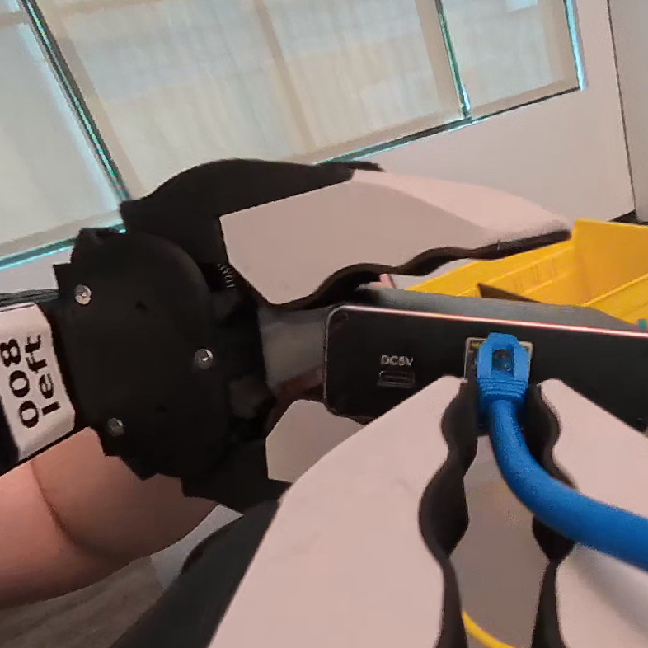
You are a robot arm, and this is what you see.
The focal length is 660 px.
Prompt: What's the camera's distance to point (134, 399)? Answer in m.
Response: ~0.219 m.

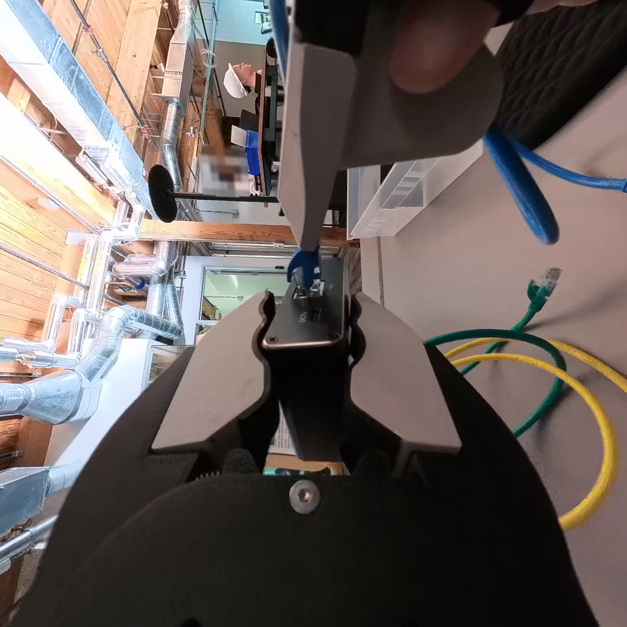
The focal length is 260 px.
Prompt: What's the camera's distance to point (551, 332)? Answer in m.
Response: ~0.223 m.

